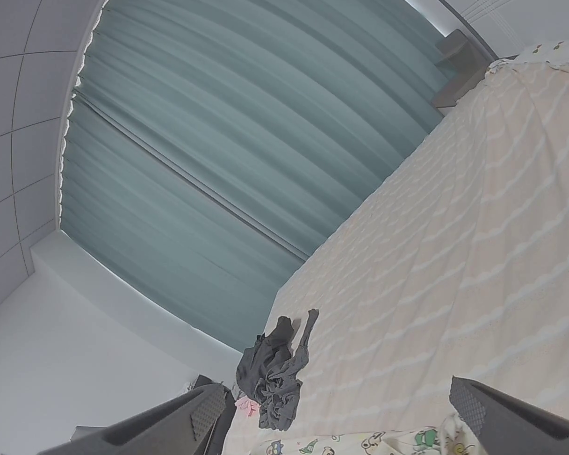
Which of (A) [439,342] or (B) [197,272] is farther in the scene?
(B) [197,272]

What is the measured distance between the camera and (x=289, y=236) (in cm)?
185.3

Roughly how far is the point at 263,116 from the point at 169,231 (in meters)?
1.24

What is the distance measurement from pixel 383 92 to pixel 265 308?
199.7cm

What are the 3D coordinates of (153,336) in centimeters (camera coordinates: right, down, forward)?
(-140.8, 106.8, 226.7)

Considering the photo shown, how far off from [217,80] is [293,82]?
0.50 metres

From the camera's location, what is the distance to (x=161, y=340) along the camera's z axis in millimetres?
2281

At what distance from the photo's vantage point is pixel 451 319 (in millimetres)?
339

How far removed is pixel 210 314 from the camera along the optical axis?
2.44m

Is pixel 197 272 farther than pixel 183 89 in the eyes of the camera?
Yes

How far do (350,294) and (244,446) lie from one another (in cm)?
71.6

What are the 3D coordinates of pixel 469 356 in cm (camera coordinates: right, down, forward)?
(27.5, 18.9, 26.4)

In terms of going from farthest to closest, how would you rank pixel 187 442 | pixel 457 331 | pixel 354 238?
1. pixel 354 238
2. pixel 457 331
3. pixel 187 442

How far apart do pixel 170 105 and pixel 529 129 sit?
193.4cm

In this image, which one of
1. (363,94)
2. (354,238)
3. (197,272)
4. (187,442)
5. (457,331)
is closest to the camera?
(187,442)

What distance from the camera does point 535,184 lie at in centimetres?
30.5

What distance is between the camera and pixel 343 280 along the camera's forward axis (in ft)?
2.90

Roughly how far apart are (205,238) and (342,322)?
62.12 inches

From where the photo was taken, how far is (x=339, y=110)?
1.39 metres

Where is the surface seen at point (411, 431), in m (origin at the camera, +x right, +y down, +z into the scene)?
(0.182, 0.305, 0.251)

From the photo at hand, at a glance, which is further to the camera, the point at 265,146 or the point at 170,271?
the point at 170,271

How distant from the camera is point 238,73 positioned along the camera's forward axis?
1436 mm

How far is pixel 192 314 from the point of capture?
249.0 centimetres
